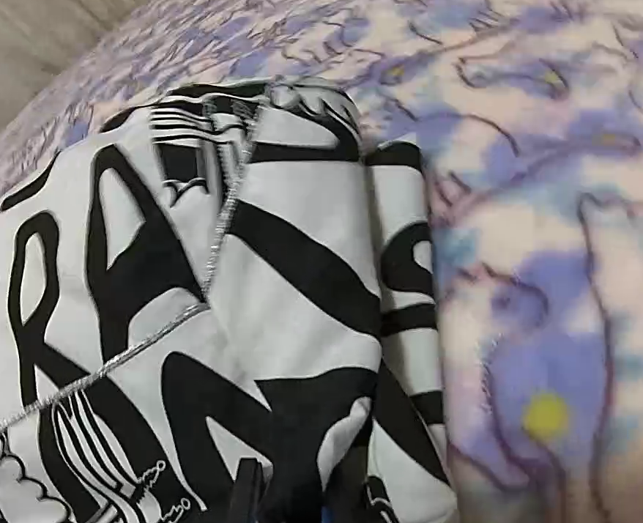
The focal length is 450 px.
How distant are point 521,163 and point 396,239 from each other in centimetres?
6.9

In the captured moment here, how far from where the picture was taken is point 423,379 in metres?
0.13

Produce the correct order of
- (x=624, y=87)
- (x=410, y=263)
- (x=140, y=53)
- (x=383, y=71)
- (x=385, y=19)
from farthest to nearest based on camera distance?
(x=140, y=53) → (x=385, y=19) → (x=383, y=71) → (x=624, y=87) → (x=410, y=263)

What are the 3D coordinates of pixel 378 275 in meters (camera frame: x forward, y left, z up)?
(0.149, -0.019, -0.004)

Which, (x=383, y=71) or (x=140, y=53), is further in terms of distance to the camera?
(x=140, y=53)

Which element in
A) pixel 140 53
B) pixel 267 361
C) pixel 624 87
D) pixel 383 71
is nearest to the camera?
pixel 267 361

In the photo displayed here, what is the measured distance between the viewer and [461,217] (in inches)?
6.60

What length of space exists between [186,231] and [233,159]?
0.03 metres

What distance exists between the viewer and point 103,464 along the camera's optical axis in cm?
12.9

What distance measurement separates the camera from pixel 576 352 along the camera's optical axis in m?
0.12

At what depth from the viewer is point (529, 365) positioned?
0.393 ft

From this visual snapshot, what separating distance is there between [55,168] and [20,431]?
0.12m

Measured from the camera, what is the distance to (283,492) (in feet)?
0.30

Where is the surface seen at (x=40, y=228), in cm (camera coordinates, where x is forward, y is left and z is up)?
(17.4, 12.4, 2.1)

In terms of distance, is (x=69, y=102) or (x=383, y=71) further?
(x=69, y=102)

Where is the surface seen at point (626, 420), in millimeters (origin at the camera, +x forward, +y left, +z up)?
(95, -83, -37)

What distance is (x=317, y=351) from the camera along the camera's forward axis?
12.1 cm

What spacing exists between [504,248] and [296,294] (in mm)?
76

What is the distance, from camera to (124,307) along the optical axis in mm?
140

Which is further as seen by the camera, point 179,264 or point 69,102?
point 69,102

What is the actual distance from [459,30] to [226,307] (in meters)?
0.25

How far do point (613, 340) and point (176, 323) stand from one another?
133 mm

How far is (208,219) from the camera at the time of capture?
0.470ft
